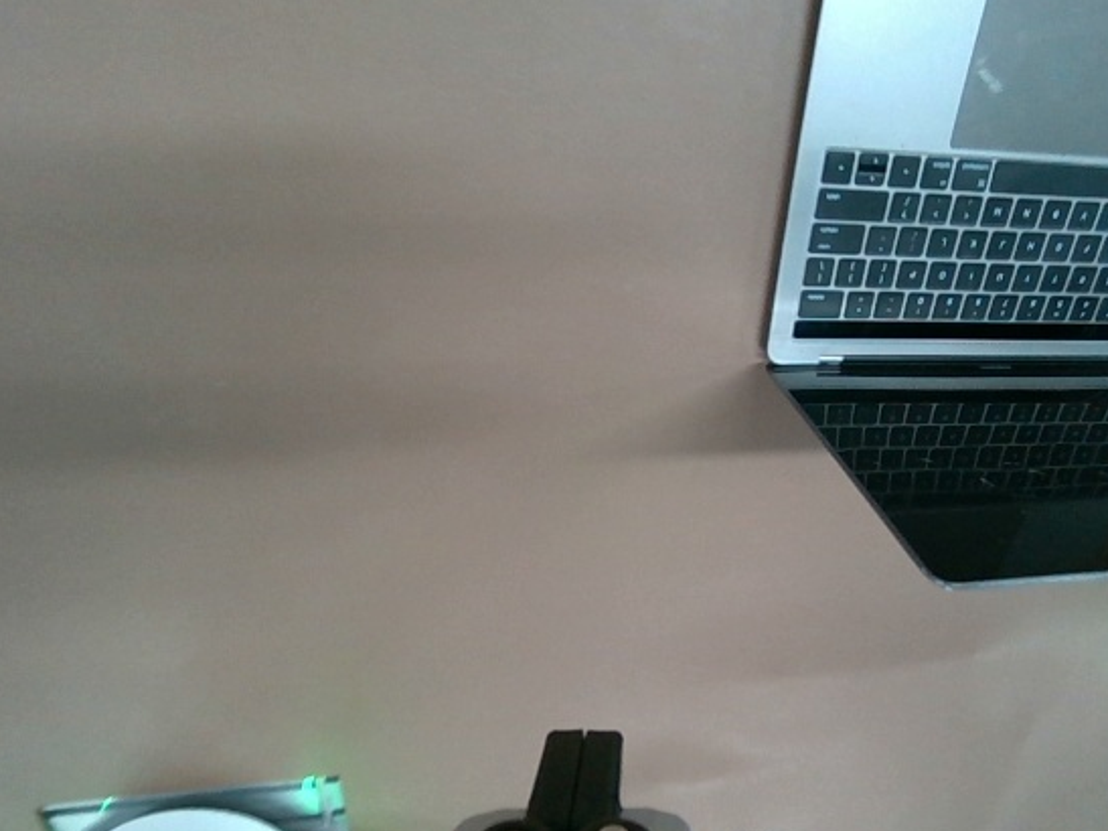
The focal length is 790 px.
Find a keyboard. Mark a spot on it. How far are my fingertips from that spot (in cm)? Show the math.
Where the fingertips would meet: at (584, 776), depth ~ 16.4 cm
Keyboard: at (926, 246), depth ~ 44.1 cm
Forward = object depth - fingertip depth = 44.1 - 16.4 = 27.7 cm
Right of the fingertips ~ 17.5 cm
Down from the fingertips ~ -19.4 cm
Total distance = sqrt(forward**2 + right**2 + down**2) = sqrt(27.7**2 + 17.5**2 + (-19.4)**2) = 38.1 cm
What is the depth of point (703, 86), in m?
0.380
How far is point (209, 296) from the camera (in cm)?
38.8
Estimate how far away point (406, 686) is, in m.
0.541
